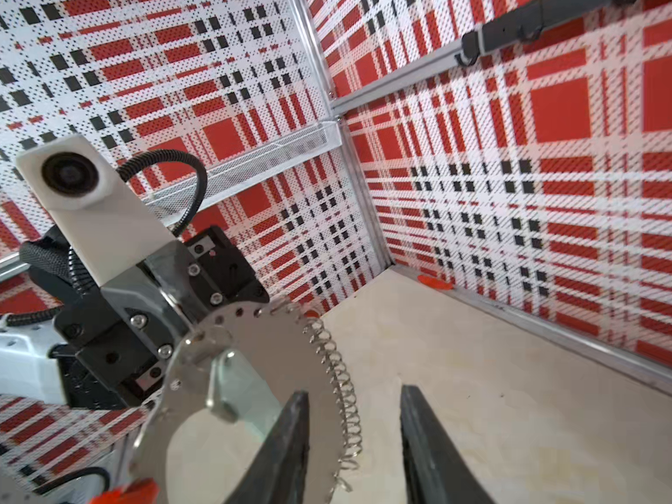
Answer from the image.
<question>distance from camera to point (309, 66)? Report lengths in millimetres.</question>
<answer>746 millimetres.</answer>
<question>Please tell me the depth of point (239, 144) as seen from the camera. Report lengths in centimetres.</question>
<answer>71.1 centimetres.</answer>
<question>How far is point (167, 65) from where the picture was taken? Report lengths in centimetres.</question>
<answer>62.3 centimetres.</answer>
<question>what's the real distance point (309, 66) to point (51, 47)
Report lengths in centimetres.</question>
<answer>49.4 centimetres.</answer>
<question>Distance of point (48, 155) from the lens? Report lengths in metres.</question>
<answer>0.154 metres.</answer>
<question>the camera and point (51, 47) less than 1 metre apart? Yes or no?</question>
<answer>Yes.</answer>
